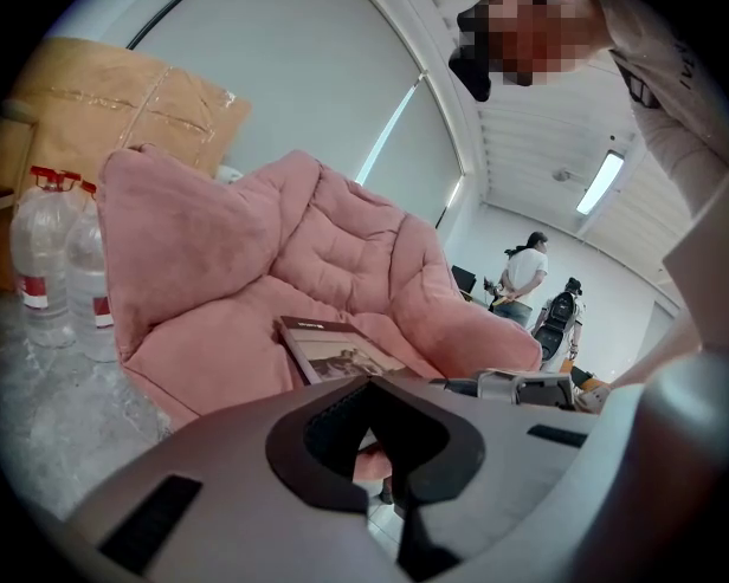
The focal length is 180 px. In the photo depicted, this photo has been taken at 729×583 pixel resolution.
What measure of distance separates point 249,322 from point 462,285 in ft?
8.496

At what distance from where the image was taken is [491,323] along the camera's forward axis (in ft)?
0.848

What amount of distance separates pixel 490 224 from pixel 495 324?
3.623 meters

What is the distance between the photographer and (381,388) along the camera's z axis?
0.089 meters

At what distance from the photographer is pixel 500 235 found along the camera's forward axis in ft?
8.977

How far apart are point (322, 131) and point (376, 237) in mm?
896

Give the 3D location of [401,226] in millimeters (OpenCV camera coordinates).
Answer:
(145, -255, 667)

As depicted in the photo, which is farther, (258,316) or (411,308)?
(411,308)

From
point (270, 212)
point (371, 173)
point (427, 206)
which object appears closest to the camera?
point (270, 212)

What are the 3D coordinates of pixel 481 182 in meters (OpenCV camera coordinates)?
(2.010, -1.892, 2.480)

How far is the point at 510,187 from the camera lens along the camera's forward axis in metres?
2.340

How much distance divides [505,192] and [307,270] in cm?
387.8

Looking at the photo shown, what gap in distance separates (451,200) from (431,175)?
0.845 meters

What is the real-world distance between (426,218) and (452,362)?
2.310 m

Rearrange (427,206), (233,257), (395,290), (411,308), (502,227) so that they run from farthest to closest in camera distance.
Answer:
(502,227), (427,206), (395,290), (411,308), (233,257)

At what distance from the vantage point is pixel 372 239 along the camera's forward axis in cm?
60.9

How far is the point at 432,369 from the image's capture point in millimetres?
282

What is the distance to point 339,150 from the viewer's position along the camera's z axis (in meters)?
1.016

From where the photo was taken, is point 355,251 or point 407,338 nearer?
point 407,338

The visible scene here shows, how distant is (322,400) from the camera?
7.7cm

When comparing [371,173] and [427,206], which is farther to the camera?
[427,206]

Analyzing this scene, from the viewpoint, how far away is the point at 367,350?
27.6 centimetres

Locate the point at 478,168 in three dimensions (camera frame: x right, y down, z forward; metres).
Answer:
(1.753, -1.906, 2.148)
